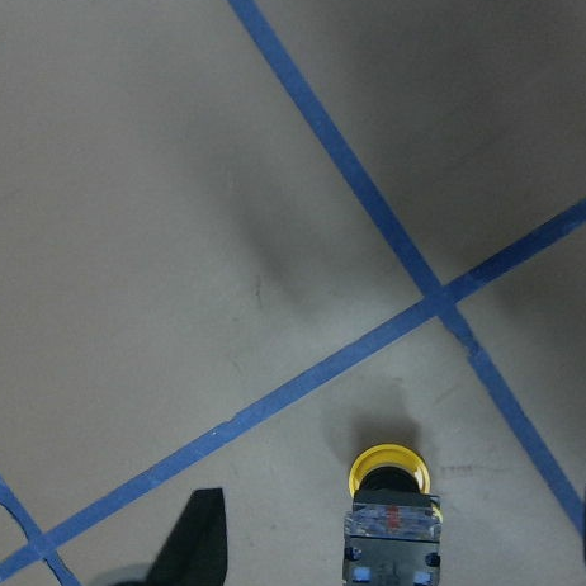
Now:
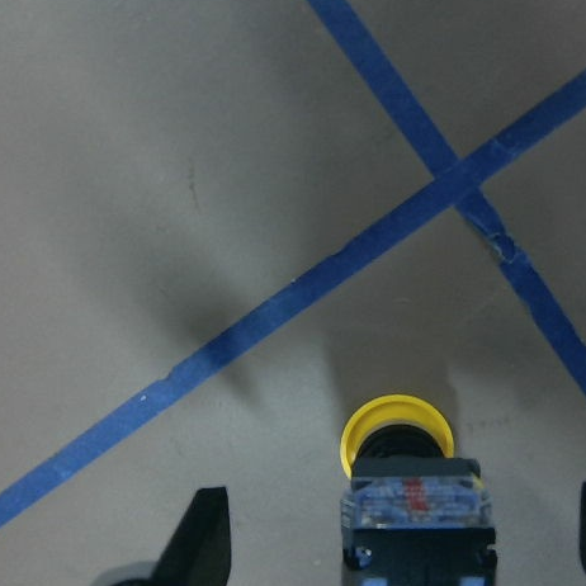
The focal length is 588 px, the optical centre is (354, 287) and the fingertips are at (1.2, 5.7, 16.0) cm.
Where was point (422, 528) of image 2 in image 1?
[394, 538]
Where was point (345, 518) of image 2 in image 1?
[346, 528]
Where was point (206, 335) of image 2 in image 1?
[260, 393]
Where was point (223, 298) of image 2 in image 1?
[274, 369]
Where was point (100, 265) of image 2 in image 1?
[191, 341]
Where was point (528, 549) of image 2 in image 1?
[482, 563]
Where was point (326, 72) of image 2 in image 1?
[354, 225]
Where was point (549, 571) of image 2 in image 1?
[498, 580]
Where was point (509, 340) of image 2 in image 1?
[473, 411]
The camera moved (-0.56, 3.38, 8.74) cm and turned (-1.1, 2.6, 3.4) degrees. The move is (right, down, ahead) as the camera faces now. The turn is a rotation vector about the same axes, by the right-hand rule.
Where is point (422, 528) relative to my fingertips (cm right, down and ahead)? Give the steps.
In image 1: (394, 538)
Lens distortion: small
Without the rotation = (394, 538) rotated by (1.1, -2.6, -3.4) degrees = (381, 522)
Shift in x = 381 - 422 = -41 px
Pixels from centre = 381 - 354 = 27 px
Depth = (focal length · move right - pixels from centre · move ahead) / shift = (588 · (-0.56) - 27 · 8.74) / (-41) = (-329.28 - 235.98) / (-41) = -565.26 / (-41) = 13.8 cm
Right of the camera = (x - centre x) · depth / focal length = (422 - 354) · 13.8 / 588 = 1.6 cm
Down from the camera = (y - centre y) · depth / focal length = (528 - 287) · 13.8 / 588 = 5.7 cm
From the fingertips = (right, down, depth) - fingertips = (1.6, 5.7, 13.8) - (1.2, 5.7, 16.0) = (0.4, 0.0, -2.2) cm
Between the fingers? yes
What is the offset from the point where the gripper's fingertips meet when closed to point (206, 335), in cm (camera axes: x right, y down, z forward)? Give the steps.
In image 1: (260, 393)
Lens distortion: small
Without the rotation = (260, 393) rotated by (1.1, -2.6, -3.4) degrees = (239, 388)
Shift in y = 388 - 335 = 53 px
Pixels from centre = 388 - 287 = 101 px
Depth = (focal length · move down - pixels from centre · move ahead) / shift = (588 · 3.38 - 101 · 8.74) / 53 = (1987.44 - 882.74) / 53 = 1104.7 / 53 = 20.8 cm
Right of the camera = (x - centre x) · depth / focal length = (206 - 354) · 20.8 / 588 = -5.2 cm
Down from the camera = (y - centre y) · depth / focal length = (335 - 287) · 20.8 / 588 = 1.7 cm
From the fingertips = (right, down, depth) - fingertips = (-5.2, 1.7, 20.8) - (1.2, 5.7, 16.0) = (-6.4, -4.0, 4.8) cm
Between the fingers? no
